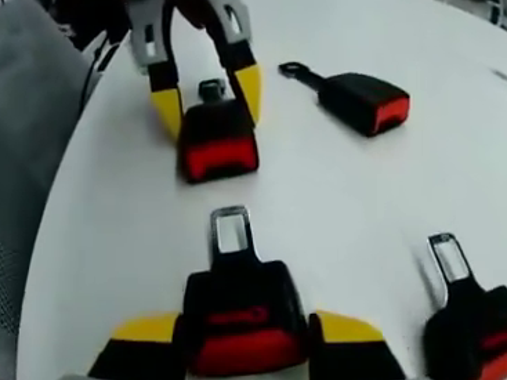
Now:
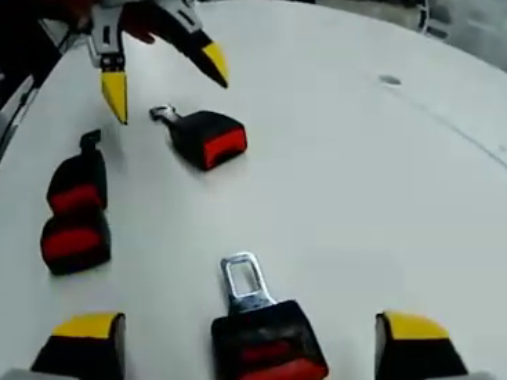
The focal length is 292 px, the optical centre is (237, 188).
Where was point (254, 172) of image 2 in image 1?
[417, 145]
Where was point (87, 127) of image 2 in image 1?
[200, 77]
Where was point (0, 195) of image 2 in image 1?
[90, 144]
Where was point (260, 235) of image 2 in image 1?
[442, 214]
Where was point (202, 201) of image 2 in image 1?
[374, 170]
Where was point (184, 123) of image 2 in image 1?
[338, 82]
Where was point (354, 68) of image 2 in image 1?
[465, 56]
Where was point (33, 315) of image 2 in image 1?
[160, 303]
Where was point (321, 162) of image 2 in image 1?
[473, 145]
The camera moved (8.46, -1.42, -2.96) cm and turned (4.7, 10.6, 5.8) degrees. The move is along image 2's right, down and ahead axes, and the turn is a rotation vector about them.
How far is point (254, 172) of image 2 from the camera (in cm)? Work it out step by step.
Same point in image 1: (417, 145)
Lens distortion: too large to triangulate
Estimated depth ~ 25.1 cm
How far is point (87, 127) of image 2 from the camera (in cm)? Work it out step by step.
Same point in image 1: (200, 77)
Lens distortion: too large to triangulate
Estimated depth ~ 34.3 cm
